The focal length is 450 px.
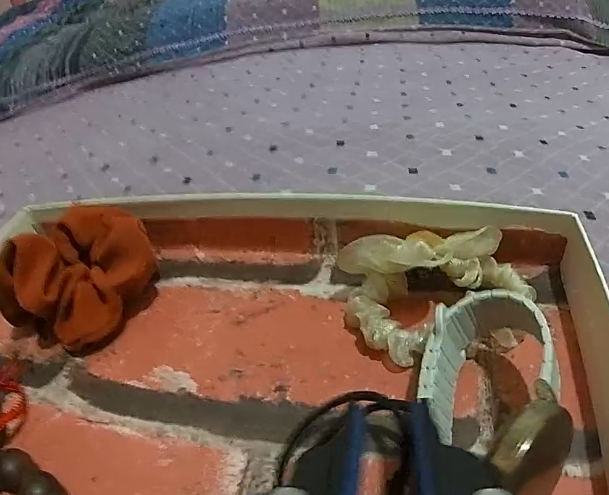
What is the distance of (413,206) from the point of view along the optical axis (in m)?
0.200

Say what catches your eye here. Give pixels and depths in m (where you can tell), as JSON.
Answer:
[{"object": "cream scrunchie", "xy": [426, 271], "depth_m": 0.181}, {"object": "black cord necklace", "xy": [323, 416]}, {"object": "gold case", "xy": [535, 430], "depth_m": 0.097}]

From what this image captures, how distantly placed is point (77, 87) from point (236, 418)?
863 mm

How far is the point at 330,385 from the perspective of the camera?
0.164 m

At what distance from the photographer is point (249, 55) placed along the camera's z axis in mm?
713

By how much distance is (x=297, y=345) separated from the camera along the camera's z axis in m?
0.183

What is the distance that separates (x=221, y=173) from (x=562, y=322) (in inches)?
9.79

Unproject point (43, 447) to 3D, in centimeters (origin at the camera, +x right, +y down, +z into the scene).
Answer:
(-11.6, 7.9, 15.5)

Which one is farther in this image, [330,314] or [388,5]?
[388,5]

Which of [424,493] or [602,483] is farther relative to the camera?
[602,483]

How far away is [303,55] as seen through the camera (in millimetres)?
662

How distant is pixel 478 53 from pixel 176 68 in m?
0.506

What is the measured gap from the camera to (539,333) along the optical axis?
13.7 centimetres

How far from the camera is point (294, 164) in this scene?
12.62 inches

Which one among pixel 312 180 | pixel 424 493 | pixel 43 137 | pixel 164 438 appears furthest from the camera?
pixel 43 137

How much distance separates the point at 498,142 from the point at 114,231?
277mm

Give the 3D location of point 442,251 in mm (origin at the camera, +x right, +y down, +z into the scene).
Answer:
(55, 1, 175)

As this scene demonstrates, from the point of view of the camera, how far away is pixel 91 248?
0.212 m
